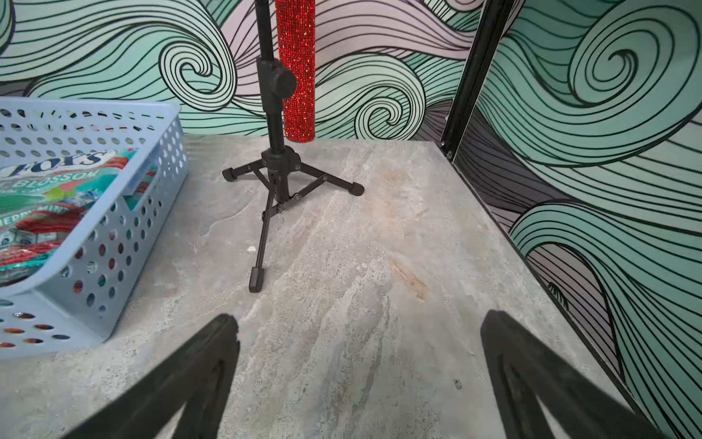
which farther the basket located at <125, 212> or the point at <190, 27>: point at <190, 27>
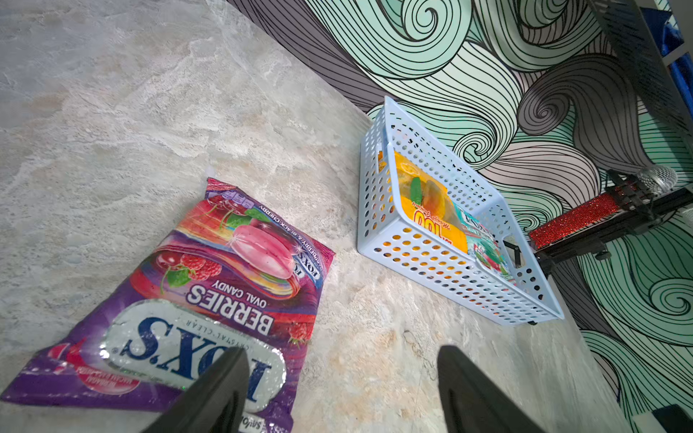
which farther the point at <440, 27> or the light blue basket located at <431, 258>: point at <440, 27>
